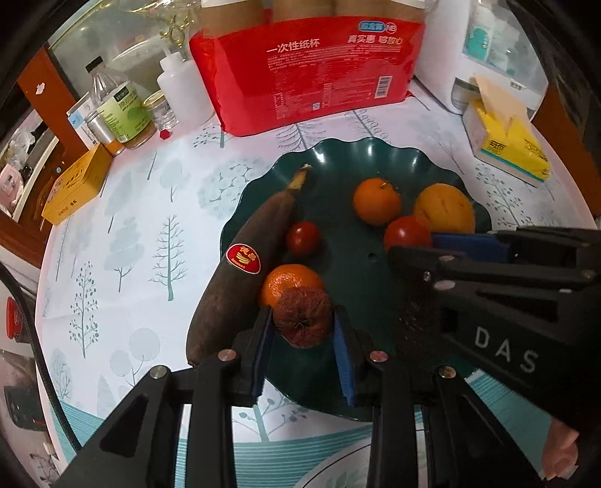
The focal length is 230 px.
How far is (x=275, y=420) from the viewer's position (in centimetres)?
14.2

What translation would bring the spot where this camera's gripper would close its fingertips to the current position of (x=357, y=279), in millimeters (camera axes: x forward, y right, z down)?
(43, 45, -16)

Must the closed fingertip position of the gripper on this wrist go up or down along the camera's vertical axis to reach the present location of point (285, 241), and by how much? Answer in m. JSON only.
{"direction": "up", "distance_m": 0.044}

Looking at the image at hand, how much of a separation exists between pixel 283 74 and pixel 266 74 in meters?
0.018

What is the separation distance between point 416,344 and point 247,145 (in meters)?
0.270

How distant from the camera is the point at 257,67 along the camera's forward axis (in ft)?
0.548

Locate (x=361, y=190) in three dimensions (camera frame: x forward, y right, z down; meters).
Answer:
(0.171, 0.049, -0.050)

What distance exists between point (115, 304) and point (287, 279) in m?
0.205

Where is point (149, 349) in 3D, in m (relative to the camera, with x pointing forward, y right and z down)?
(0.170, -0.140, 0.089)

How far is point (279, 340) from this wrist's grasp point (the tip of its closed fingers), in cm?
3.8

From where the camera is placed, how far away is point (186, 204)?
229 millimetres

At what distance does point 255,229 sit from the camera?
156 millimetres

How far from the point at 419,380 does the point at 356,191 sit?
5.74 inches

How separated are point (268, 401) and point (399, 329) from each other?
11.0 centimetres

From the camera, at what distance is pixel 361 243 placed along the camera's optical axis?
18.3 centimetres

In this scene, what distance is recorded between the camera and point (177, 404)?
61 millimetres

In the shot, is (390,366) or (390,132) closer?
(390,366)

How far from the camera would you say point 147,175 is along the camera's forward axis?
0.864 feet

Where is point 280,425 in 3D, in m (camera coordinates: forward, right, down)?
(0.140, -0.014, 0.129)

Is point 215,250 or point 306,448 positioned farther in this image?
point 215,250

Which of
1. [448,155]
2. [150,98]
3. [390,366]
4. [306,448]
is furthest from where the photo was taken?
[150,98]

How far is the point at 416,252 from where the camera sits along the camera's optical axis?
0.105 meters

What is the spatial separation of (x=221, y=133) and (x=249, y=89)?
0.327 feet

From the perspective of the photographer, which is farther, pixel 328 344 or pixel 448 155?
pixel 448 155

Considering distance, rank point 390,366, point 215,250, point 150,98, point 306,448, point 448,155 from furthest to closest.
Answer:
point 150,98, point 448,155, point 215,250, point 306,448, point 390,366

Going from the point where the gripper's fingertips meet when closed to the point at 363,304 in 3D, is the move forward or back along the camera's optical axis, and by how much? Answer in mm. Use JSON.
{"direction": "forward", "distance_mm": 35}

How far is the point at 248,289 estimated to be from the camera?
134 mm
